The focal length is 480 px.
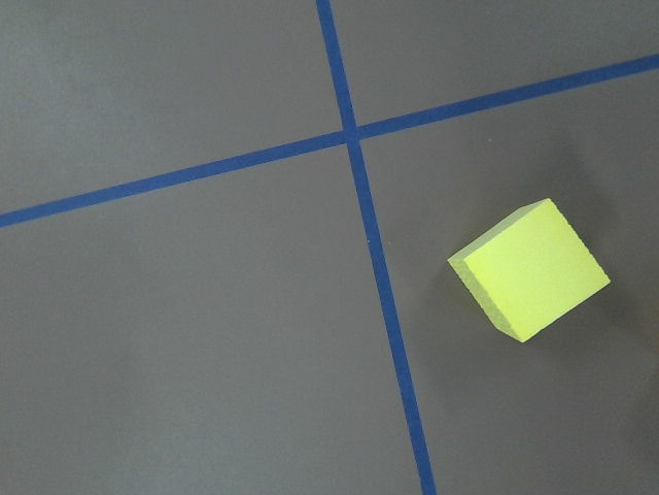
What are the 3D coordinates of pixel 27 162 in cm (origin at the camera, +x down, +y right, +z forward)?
(-6.8, -23.7, 37.4)

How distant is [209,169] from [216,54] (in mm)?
87

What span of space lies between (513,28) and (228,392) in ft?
1.106

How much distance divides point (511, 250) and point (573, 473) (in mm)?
179

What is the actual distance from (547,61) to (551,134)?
0.172 feet

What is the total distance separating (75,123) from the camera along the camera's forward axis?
37.1 cm

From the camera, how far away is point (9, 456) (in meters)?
0.375

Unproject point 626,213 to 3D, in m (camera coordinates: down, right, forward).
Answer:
(-0.025, 0.208, 0.334)

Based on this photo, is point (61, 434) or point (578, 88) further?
point (61, 434)

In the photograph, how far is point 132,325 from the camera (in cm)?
36.6

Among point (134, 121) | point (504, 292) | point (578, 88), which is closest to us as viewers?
point (504, 292)

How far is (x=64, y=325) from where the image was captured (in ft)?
1.218

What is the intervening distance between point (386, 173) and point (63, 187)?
250mm

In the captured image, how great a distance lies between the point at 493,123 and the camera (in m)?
0.342

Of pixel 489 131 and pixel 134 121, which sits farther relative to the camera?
pixel 134 121

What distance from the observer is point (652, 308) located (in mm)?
332

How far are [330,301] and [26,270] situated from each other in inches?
9.46

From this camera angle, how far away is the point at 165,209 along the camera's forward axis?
14.32 inches

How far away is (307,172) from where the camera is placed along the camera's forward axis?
0.354m

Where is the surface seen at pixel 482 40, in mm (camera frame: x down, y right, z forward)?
(-150, 110, 343)

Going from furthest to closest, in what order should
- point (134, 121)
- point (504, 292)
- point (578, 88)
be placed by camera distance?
point (134, 121), point (578, 88), point (504, 292)

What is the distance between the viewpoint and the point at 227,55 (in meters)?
0.359
